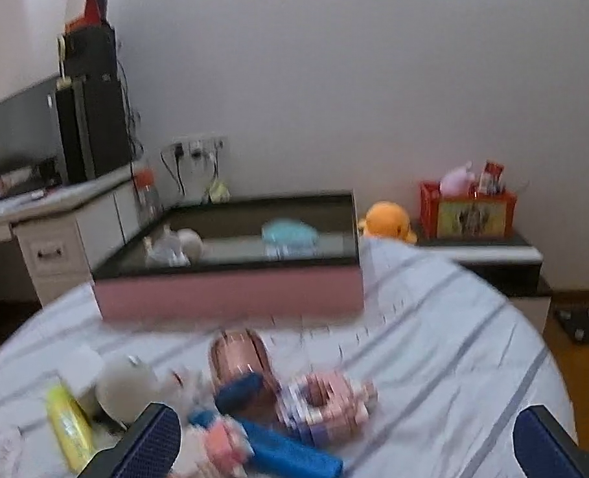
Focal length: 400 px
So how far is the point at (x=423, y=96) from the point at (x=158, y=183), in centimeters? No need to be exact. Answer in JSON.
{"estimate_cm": 109}
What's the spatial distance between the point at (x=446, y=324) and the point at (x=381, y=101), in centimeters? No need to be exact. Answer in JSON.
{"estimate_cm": 124}
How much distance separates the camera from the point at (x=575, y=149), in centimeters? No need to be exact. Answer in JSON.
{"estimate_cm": 133}
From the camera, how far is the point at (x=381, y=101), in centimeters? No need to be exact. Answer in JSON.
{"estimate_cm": 140}
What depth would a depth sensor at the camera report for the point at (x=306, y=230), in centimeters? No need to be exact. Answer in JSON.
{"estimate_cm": 49}
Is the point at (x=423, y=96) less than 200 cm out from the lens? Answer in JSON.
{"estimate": true}
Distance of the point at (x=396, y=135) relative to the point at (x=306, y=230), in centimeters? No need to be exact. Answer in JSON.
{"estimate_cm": 108}
